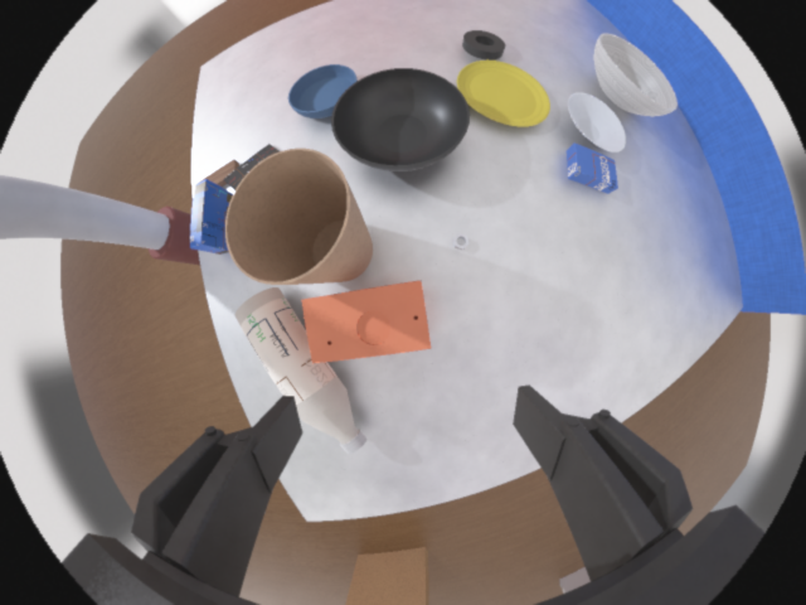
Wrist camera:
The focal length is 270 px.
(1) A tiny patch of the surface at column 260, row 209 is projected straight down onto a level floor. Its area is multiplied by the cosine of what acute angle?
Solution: 87°
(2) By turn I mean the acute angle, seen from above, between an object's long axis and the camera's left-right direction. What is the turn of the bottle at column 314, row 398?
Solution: 55°
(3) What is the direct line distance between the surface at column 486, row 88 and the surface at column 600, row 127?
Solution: 193 mm
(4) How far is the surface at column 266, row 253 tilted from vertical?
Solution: 4°
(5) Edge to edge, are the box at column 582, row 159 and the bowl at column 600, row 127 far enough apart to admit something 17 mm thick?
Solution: no
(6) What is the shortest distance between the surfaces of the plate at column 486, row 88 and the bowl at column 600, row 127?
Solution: 27 mm
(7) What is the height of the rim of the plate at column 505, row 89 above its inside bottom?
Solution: 9 mm
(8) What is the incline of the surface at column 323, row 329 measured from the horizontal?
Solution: 0°
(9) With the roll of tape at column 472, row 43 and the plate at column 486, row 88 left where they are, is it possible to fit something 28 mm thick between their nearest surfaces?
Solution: no
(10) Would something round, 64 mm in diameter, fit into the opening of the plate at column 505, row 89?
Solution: yes
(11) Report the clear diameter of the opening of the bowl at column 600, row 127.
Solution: 106 mm
